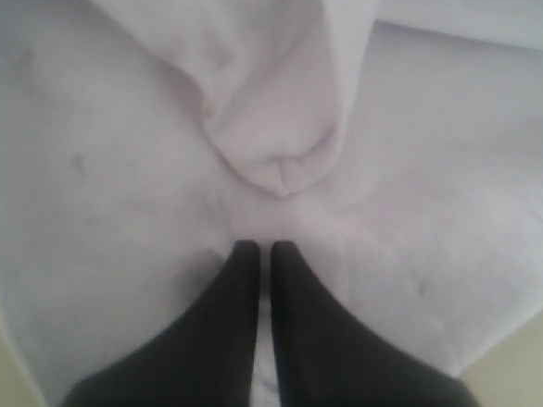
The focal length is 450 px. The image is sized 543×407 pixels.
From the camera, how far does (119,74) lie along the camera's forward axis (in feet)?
0.384

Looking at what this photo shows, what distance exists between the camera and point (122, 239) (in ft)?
0.397

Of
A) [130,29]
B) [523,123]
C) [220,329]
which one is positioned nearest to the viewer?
[220,329]

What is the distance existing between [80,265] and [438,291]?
0.107 meters

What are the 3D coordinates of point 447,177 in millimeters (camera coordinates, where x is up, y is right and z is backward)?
(8, 56, -146)

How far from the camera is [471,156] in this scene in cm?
14.8

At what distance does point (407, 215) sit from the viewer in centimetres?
14.2

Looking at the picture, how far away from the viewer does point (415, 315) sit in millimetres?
147

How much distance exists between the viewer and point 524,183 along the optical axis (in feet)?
0.506

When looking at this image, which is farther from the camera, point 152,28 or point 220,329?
point 152,28

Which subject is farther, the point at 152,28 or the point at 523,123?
the point at 523,123

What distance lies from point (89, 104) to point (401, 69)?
90mm

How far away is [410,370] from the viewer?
6.2 cm

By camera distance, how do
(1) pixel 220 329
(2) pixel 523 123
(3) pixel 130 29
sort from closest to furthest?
(1) pixel 220 329 < (3) pixel 130 29 < (2) pixel 523 123

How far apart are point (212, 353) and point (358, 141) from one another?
87mm

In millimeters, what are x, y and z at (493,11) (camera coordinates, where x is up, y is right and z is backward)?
(61, 70, -144)

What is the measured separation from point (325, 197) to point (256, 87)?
0.038 m

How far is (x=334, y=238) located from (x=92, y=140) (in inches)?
2.85

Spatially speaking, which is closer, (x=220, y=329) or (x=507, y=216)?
(x=220, y=329)

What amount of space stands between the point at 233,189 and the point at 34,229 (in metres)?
0.051

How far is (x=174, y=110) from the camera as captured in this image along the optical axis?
0.400ft

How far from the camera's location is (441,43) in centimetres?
14.1

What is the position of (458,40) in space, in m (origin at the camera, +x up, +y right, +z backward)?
(0.052, 0.059, -0.143)
